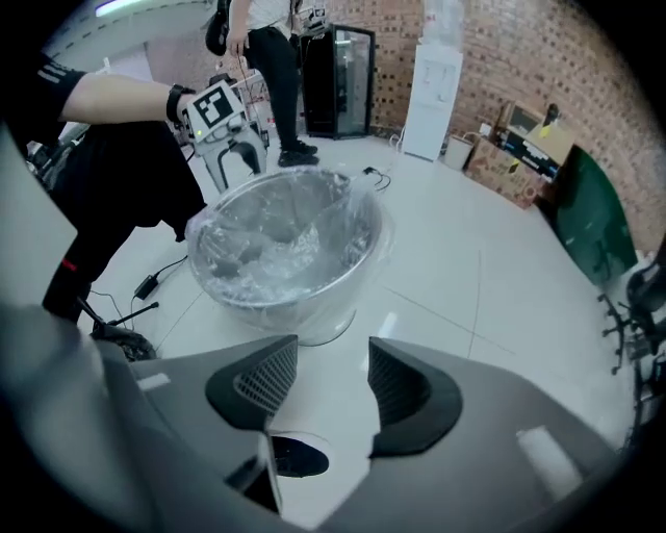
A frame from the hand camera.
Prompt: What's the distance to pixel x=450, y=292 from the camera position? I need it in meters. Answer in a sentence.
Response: The estimated depth of pixel x=450, y=292 from the camera is 0.438 meters.

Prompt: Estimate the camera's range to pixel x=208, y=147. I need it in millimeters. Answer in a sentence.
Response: From the lens, pixel x=208, y=147 is about 196 millimeters away.

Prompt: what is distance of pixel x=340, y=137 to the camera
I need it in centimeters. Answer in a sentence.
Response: The range from the camera to pixel x=340, y=137 is 134.2 centimeters.

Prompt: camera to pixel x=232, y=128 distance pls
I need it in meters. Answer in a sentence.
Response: From where the picture was taken, pixel x=232, y=128 is about 0.199 meters away.

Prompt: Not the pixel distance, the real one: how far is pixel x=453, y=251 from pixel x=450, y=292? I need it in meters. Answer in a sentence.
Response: The distance from pixel x=453, y=251 to pixel x=450, y=292 is 0.188 meters.

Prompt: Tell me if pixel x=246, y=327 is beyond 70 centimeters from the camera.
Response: Nope.

